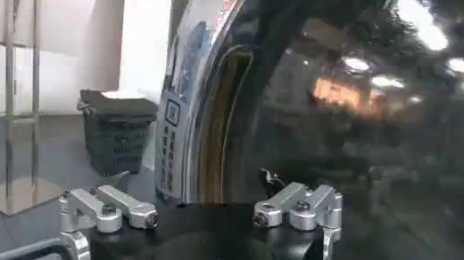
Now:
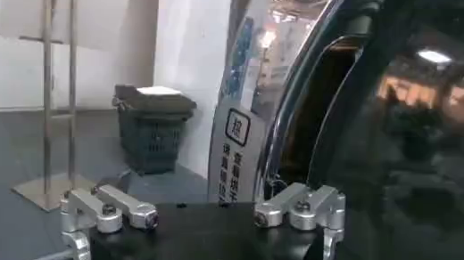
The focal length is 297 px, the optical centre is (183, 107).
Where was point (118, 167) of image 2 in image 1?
[84, 170]
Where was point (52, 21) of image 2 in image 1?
[14, 24]
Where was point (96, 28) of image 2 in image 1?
[60, 33]
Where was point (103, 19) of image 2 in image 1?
[67, 23]
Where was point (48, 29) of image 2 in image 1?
[10, 32]
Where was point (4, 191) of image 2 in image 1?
out of view
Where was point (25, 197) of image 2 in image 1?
out of view
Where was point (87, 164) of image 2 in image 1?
[52, 168]
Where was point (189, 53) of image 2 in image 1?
[154, 58]
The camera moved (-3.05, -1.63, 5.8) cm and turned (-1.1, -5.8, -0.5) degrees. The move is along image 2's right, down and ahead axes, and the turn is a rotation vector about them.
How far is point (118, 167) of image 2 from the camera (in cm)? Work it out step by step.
In image 1: (84, 170)
Lens distortion: small
With the camera's turn undone = (84, 170) rotated by (1.1, 5.8, 0.5) degrees = (116, 162)
Disparity in y = 162 - 167 = -5 px, too small to triangulate
Estimated depth ≈ 166.7 cm
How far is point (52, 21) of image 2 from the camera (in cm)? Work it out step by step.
In image 1: (14, 24)
Lens distortion: small
With the camera's turn undone = (14, 24) rotated by (1.1, 5.8, 0.5) degrees = (52, 21)
Disparity in x = 52 - 52 = 0 px, too small to triangulate
Estimated depth ≈ 119.0 cm
